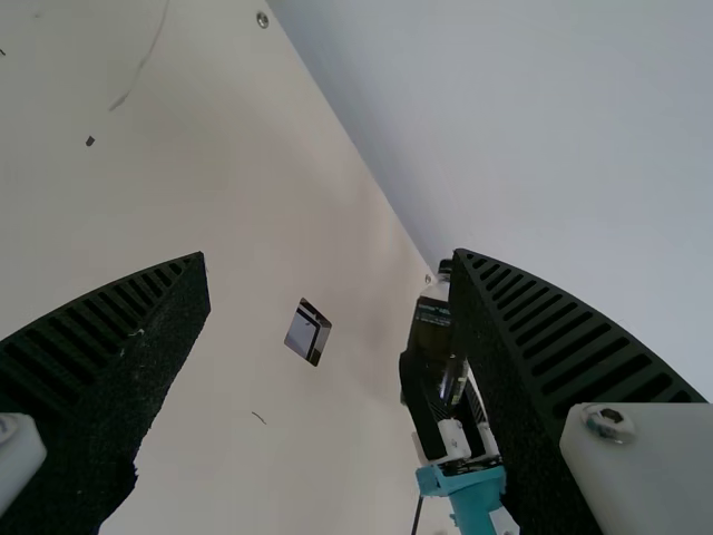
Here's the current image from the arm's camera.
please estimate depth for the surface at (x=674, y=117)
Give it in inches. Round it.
roughly 17 in
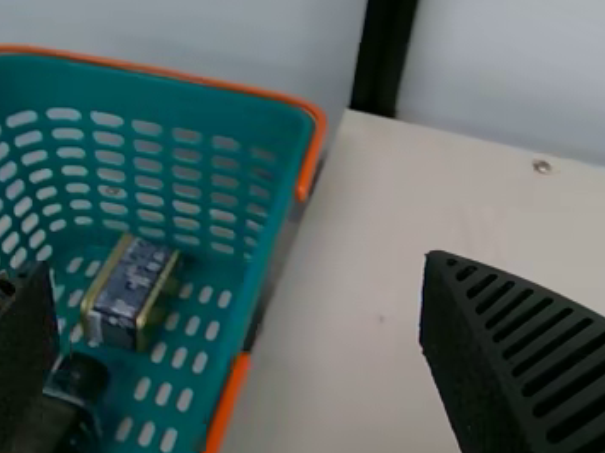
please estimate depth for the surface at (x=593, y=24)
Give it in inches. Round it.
roughly 21 in
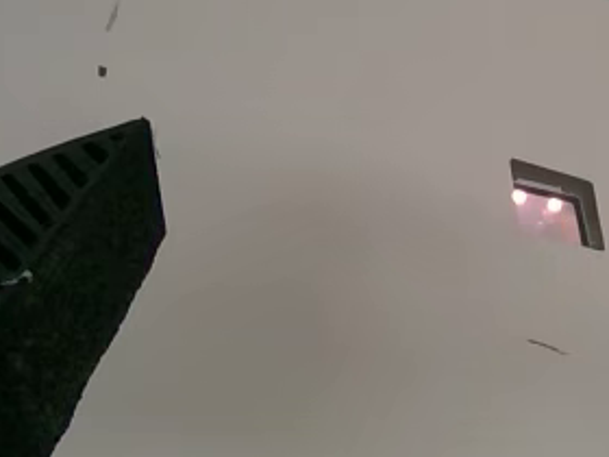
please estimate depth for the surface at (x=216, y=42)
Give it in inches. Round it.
roughly 18 in
